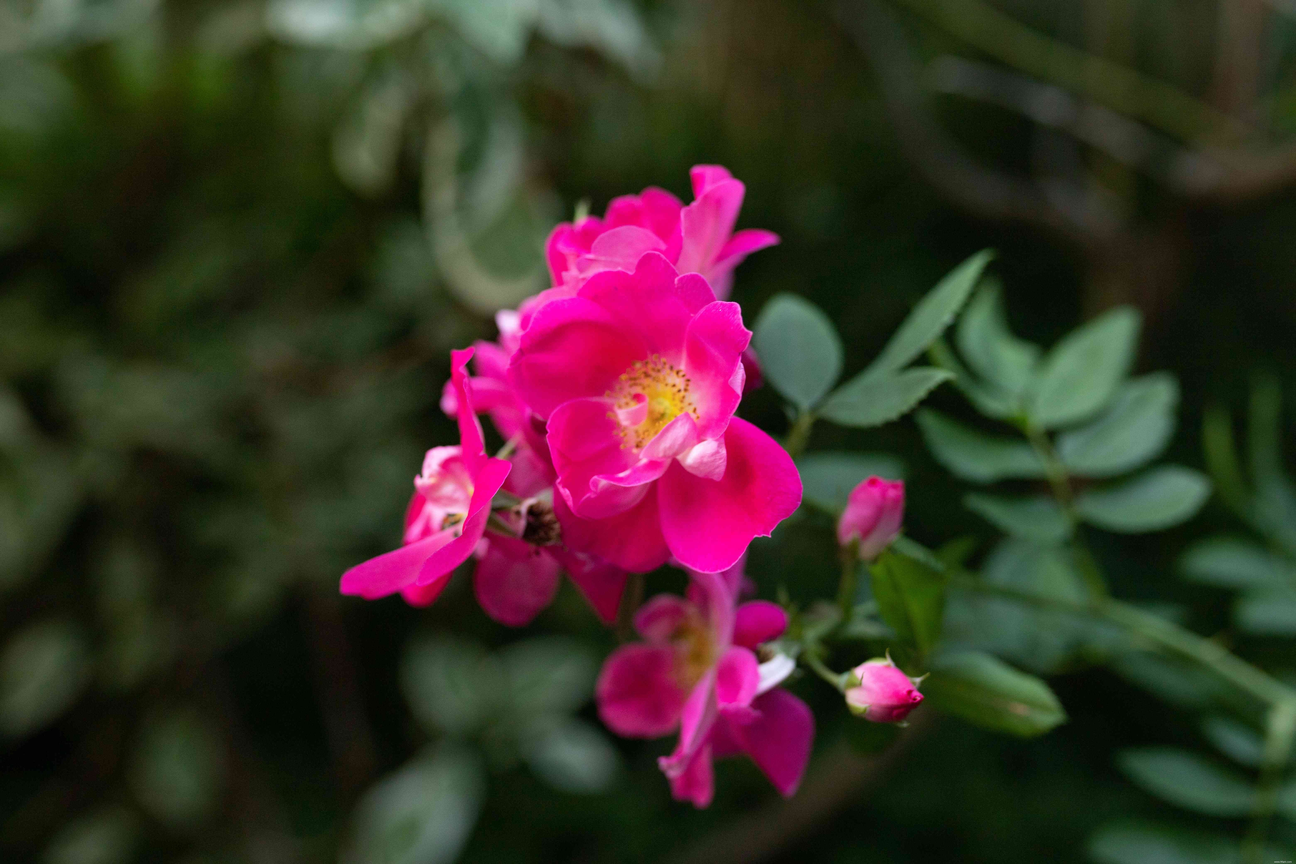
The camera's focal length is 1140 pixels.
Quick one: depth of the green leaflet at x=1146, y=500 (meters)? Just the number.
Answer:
0.255
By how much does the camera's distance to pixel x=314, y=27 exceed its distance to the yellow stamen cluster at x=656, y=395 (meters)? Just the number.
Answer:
0.145
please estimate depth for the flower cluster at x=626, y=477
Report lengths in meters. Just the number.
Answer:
0.176
